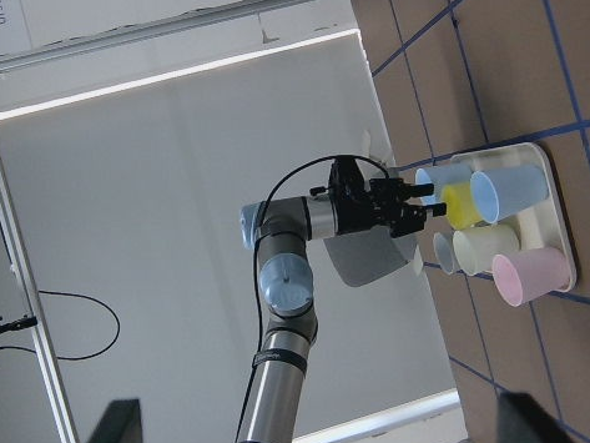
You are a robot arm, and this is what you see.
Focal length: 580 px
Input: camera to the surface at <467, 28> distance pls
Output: approximately 918 millimeters
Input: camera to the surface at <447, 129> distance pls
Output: approximately 1095 millimeters
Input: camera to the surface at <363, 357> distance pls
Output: approximately 2668 millimeters
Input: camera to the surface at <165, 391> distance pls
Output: approximately 2592 millimeters
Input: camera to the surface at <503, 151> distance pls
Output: approximately 913 millimeters
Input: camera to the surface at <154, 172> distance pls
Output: approximately 2561 millimeters
